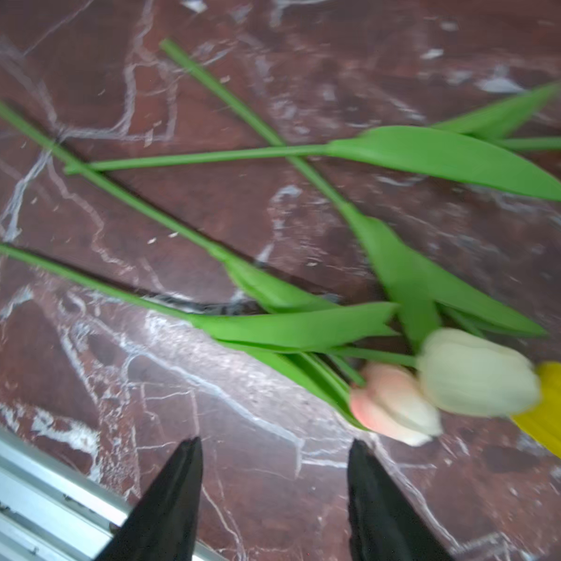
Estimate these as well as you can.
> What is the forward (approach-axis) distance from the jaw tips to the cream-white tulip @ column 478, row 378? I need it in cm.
4
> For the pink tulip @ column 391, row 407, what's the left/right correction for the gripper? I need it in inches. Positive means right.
2
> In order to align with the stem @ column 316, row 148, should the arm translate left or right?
right
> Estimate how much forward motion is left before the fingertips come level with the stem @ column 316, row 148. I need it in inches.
5
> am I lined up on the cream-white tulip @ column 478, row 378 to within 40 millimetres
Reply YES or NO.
NO.
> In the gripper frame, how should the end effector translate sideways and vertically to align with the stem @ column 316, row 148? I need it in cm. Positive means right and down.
3, -7
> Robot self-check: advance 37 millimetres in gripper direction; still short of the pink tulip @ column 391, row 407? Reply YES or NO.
YES.
